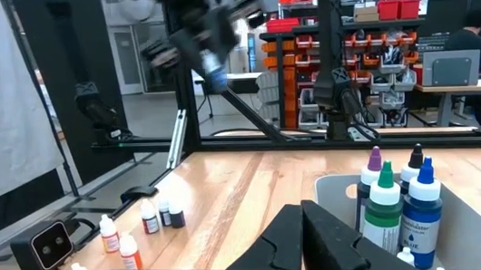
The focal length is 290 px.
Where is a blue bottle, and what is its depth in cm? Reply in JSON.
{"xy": [422, 201], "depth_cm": 27.1}
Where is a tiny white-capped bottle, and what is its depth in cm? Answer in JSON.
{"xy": [108, 228], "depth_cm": 36.1}
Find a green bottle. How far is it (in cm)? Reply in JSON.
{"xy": [384, 203], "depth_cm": 27.1}
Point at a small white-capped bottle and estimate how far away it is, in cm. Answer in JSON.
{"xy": [128, 249], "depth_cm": 32.2}
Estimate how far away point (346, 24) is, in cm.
204.1
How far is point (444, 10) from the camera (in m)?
3.468
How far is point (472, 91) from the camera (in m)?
1.989
